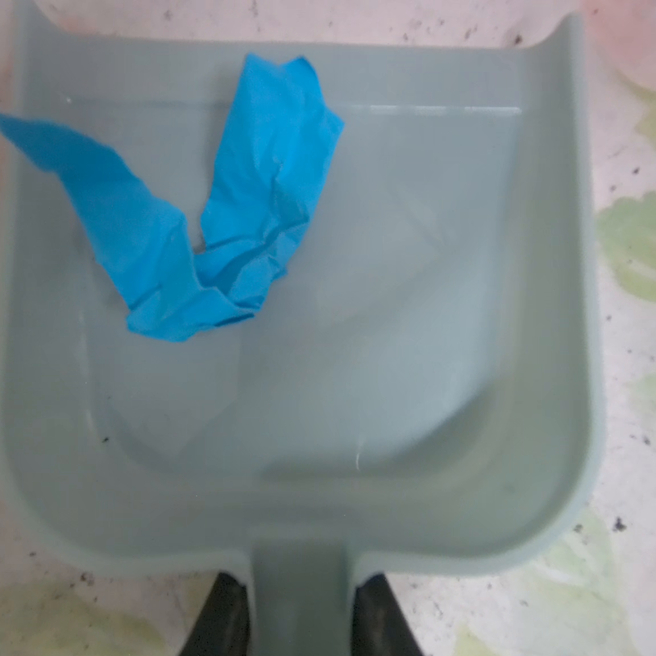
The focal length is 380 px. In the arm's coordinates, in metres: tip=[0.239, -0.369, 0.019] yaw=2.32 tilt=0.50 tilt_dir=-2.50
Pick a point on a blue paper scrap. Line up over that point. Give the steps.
Blue paper scrap: pixel (187, 292)
Spot straight below the gripper: (297, 537)
Error right in the picture ≈ -0.025 m
Error up in the picture ≈ 0.058 m
Picture right, in the arm's axes = (cos(yaw), sin(yaw)) = (cos(2.32), sin(2.32)) = (-0.681, 0.732)
Picture up, in the arm's axes = (-sin(yaw), cos(yaw)) = (-0.732, -0.681)
Move = error right × picture right + error up × picture up = -0.025 × (-0.681, 0.732) + 0.058 × (-0.732, -0.681) = (-0.025, -0.058) m
New position = tip + move = (0.239, -0.369) + (-0.025, -0.058) = (0.214, -0.427) m
Distance to move = √((-0.025)² + (-0.058)²) = 0.063 m
Lined up already (within 0.02 m)? 0.063 ≥ 0.02, so no
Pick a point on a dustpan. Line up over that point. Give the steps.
Dustpan: pixel (369, 432)
Spot straight below the gripper: (297, 537)
Error right in the picture ≈ 0.018 m
Error up in the picture ≈ 0.025 m
Picture right, in the arm's axes = (cos(yaw), sin(yaw)) = (cos(2.32), sin(2.32)) = (-0.681, 0.732)
Picture up, in the arm's axes = (-sin(yaw), cos(yaw)) = (-0.732, -0.681)
Move = error right × picture right + error up × picture up = 0.018 × (-0.681, 0.732) + 0.025 × (-0.732, -0.681) = (-0.031, -0.004) m
New position = tip + move = (0.239, -0.369) + (-0.031, -0.004) = (0.208, -0.373) m
Distance to move = √((-0.031)² + (-0.004)²) = 0.031 m
Lined up already (within 0.02 m)? 0.031 ≥ 0.02, so no
